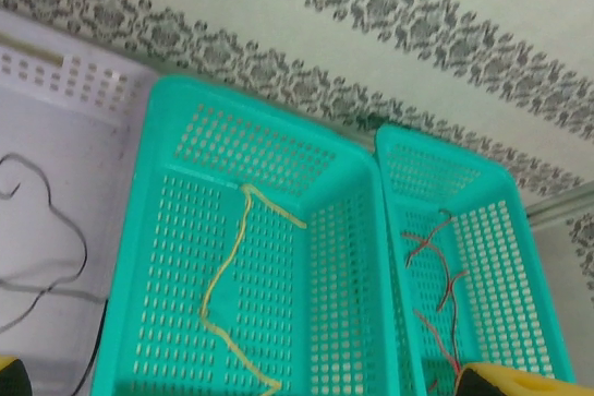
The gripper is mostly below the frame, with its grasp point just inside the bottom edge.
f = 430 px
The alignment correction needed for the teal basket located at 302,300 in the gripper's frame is 7 centimetres to the right and 22 centimetres down.
